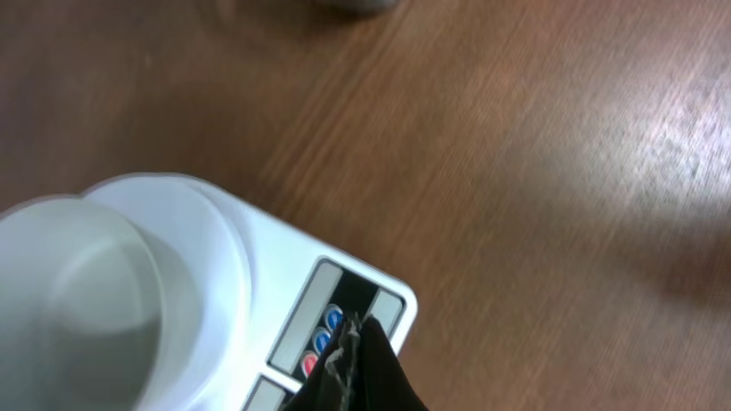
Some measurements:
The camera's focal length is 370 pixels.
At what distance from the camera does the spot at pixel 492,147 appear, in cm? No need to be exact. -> 23 centimetres
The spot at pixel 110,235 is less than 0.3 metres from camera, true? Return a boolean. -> True
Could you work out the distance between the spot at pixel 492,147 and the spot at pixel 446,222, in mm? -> 56 millimetres
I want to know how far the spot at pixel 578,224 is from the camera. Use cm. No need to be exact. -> 22 centimetres
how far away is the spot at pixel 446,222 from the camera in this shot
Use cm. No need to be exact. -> 23 centimetres
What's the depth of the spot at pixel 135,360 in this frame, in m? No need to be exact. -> 0.20 metres
